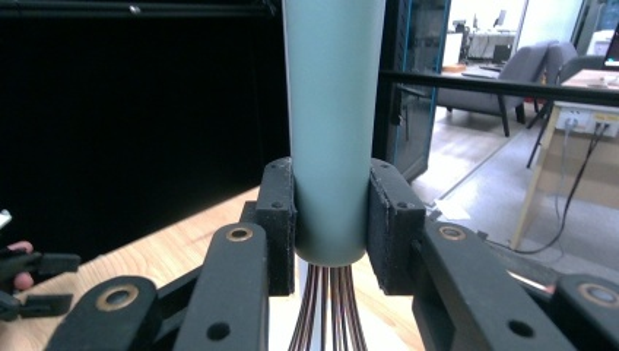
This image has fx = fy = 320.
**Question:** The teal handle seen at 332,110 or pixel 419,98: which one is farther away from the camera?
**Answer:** Pixel 419,98.

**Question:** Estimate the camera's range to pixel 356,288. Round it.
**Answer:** 42 centimetres.

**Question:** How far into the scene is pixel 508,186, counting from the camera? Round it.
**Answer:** 204 centimetres.

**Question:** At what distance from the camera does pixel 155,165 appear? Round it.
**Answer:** 116 centimetres.

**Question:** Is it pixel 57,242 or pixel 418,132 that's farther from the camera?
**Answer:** Pixel 418,132.

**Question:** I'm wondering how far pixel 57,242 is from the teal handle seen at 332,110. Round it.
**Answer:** 126 centimetres.

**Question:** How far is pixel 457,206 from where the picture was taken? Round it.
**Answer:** 185 centimetres.

